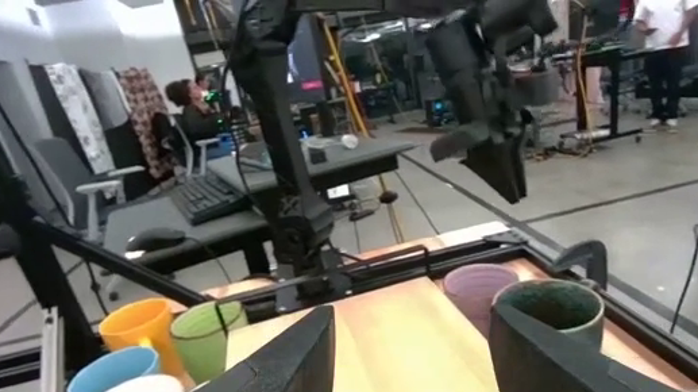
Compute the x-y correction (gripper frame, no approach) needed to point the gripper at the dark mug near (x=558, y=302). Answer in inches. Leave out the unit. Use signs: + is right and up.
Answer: 6.8, -6.1
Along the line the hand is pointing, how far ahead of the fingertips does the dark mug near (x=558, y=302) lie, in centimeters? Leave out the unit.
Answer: 30.5
